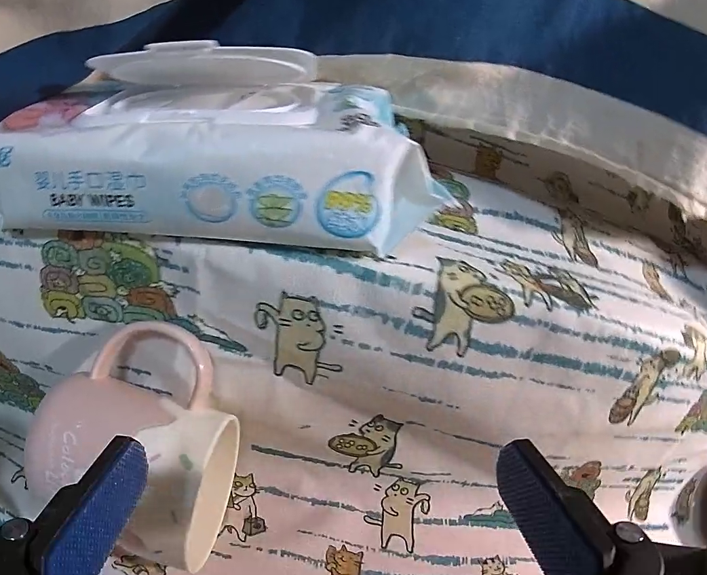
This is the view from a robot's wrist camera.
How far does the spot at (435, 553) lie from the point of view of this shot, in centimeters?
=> roughly 20.6cm
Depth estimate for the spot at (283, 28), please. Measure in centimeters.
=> roughly 18.4cm
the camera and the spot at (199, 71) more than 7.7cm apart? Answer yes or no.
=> yes
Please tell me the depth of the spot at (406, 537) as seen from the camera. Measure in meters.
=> roughly 0.214m
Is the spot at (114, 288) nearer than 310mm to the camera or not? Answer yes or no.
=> yes
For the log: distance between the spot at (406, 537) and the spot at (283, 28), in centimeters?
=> roughly 29.1cm
